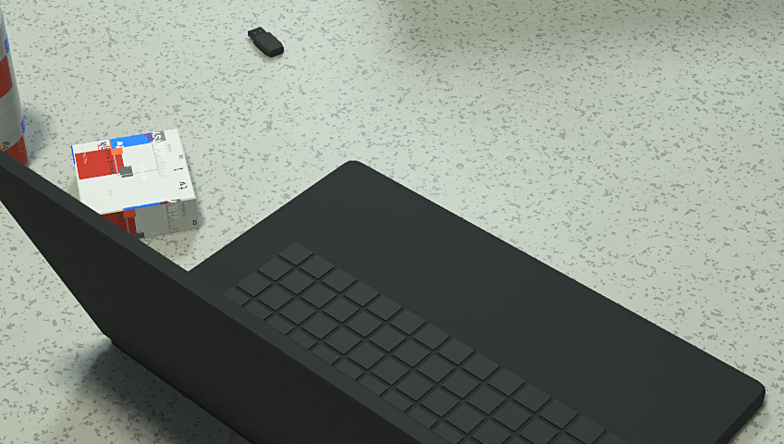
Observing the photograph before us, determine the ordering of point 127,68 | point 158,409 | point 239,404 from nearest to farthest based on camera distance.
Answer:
point 239,404 → point 158,409 → point 127,68

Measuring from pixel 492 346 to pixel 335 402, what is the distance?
0.904 ft

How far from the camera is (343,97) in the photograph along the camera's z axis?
1112 millimetres

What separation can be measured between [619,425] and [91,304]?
1.016 ft

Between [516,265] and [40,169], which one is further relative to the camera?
[40,169]

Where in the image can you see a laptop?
(383,325)

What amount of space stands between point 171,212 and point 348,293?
5.44 inches

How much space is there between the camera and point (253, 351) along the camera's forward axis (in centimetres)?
66.6

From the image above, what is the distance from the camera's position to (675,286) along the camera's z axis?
956mm

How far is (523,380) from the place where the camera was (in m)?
0.876

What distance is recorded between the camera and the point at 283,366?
0.649m

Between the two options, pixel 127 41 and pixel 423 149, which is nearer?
pixel 423 149

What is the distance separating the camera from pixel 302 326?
910 millimetres

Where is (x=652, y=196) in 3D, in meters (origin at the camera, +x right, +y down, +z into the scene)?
(0.178, -0.017, 1.024)

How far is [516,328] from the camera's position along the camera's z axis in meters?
0.910

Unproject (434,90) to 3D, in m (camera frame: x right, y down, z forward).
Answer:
(0.032, -0.099, 1.119)

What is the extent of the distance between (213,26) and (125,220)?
260 millimetres

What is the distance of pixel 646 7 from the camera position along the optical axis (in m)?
1.204
